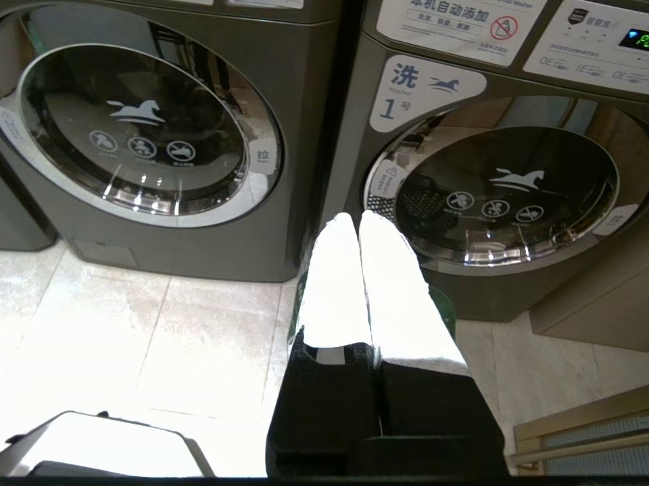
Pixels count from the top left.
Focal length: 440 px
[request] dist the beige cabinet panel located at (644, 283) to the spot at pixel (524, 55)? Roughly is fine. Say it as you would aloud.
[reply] seventy-nine centimetres
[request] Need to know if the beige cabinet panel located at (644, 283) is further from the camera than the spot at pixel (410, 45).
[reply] yes
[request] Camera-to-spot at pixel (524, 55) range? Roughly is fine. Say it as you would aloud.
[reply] sixty centimetres
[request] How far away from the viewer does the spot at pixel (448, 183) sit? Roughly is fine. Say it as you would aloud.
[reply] eighty-six centimetres
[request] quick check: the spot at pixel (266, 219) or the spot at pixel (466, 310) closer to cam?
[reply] the spot at pixel (266, 219)
